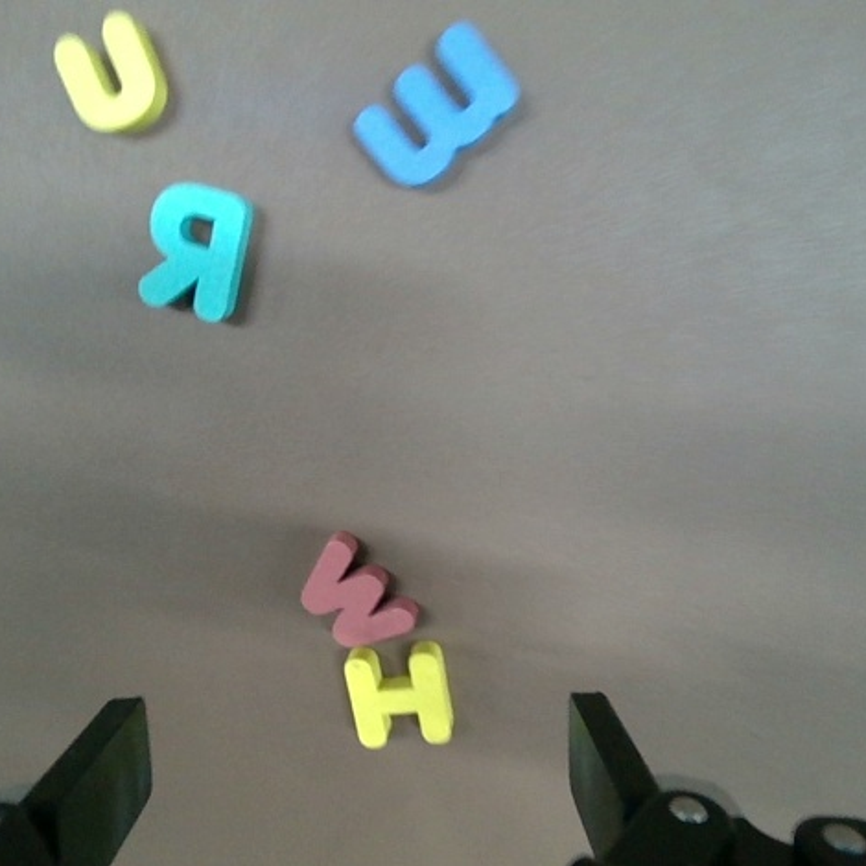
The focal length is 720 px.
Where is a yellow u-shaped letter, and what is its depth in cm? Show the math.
Pixel: (118, 109)
Edges: (68, 97), (157, 58)
Apparent span = sqrt((157 - 68)**2 + (97 - 58)**2) = 97 px
True span ~ 2.5 cm
Distance = focal length * true span / apparent span = 720 * 2.5 / 97 = 18.6 cm
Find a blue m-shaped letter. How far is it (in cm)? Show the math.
Pixel: (435, 104)
Edges: (379, 167), (496, 55)
Apparent span = sqrt((496 - 379)**2 + (167 - 55)**2) = 162 px
True span ~ 3.8 cm
Distance = focal length * true span / apparent span = 720 * 3.8 / 162 = 16.9 cm
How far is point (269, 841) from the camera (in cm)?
24.3
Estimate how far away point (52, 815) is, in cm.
11.2
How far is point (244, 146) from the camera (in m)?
0.189
